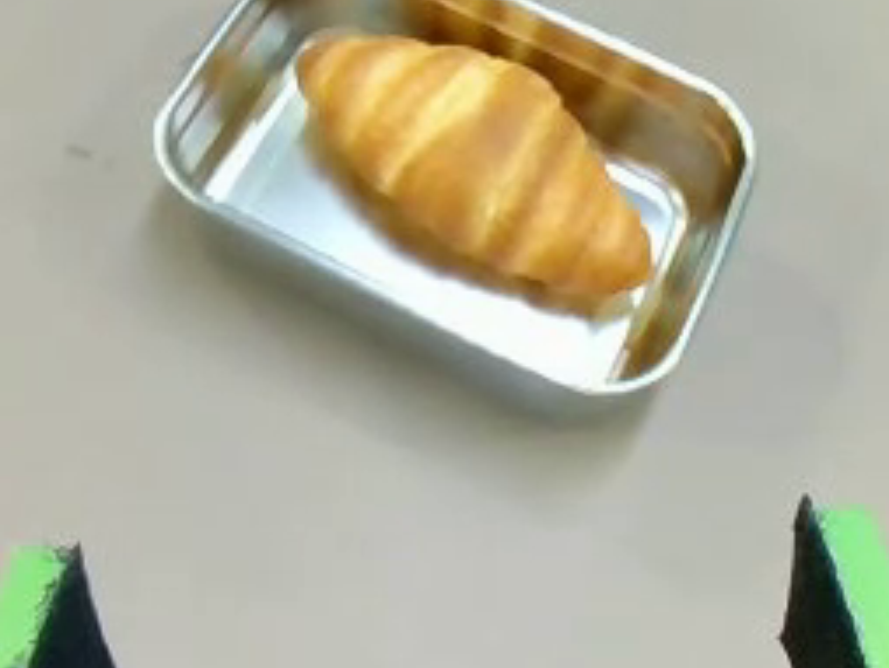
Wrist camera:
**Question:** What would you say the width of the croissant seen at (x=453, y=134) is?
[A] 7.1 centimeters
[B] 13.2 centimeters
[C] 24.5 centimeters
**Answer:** [A] 7.1 centimeters

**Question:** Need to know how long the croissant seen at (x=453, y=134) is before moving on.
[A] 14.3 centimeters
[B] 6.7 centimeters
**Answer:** [A] 14.3 centimeters

